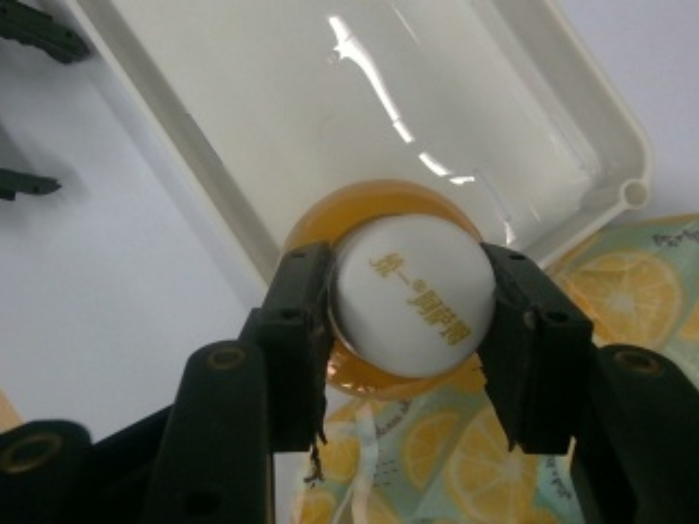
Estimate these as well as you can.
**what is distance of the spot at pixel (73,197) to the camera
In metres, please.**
The estimated depth of the spot at pixel (73,197) from the camera is 0.261 metres.

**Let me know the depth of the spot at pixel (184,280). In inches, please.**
Seen from the camera, the spot at pixel (184,280) lies at a depth of 10.3 inches.

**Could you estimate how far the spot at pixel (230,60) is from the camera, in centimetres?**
The spot at pixel (230,60) has a depth from the camera of 26.5 centimetres.

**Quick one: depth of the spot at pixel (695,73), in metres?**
The spot at pixel (695,73) lies at roughly 0.284 metres from the camera.

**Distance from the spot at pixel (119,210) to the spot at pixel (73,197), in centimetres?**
The straight-line distance between the spot at pixel (73,197) and the spot at pixel (119,210) is 2.6 centimetres.

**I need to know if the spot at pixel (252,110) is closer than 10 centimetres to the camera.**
no

